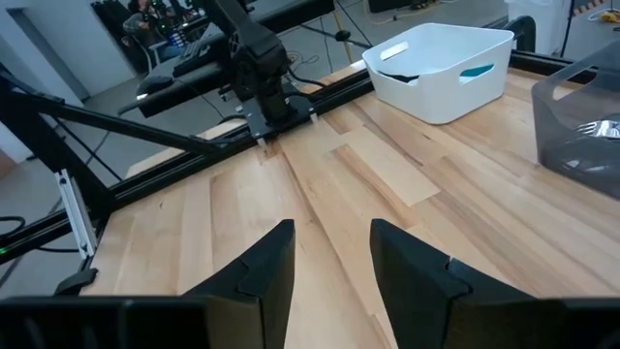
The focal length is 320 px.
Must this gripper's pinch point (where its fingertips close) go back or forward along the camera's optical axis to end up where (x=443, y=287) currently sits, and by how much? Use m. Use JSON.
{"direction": "back", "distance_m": 0.046}

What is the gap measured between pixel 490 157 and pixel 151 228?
18.94 inches

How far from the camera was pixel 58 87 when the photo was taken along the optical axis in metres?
4.45

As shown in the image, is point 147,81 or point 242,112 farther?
point 147,81

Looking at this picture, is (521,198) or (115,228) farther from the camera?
(115,228)

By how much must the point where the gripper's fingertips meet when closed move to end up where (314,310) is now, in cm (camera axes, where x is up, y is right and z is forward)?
(-10.3, -0.4, 17.5)

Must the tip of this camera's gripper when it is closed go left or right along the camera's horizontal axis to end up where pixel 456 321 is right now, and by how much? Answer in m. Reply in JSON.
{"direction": "right", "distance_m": 0.018}

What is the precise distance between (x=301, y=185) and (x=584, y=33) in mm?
2753

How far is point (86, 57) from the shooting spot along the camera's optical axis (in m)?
4.57

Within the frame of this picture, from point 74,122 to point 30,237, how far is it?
240 mm

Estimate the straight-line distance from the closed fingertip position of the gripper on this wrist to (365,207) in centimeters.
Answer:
26.2

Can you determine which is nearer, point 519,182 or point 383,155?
point 519,182

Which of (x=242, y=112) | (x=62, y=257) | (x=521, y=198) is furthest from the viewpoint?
(x=242, y=112)

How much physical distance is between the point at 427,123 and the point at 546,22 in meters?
2.01

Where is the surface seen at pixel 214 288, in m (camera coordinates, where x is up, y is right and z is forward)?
(-0.022, -0.018, 0.060)

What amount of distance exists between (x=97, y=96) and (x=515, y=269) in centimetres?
579.6

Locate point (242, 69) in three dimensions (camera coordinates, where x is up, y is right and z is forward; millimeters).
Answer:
(176, -107, 518)

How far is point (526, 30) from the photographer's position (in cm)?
52.6

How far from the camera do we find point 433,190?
350 millimetres

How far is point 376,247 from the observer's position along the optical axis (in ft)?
0.34

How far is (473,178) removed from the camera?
0.34 metres

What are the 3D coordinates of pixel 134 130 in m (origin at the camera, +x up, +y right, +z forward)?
(0.075, -0.285, 0.514)

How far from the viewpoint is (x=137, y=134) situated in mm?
518

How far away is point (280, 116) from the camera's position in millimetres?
578

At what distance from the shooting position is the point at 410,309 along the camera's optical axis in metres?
0.08

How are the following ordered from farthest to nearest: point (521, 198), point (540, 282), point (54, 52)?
point (54, 52) > point (521, 198) > point (540, 282)

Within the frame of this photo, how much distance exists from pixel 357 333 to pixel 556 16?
2360 mm
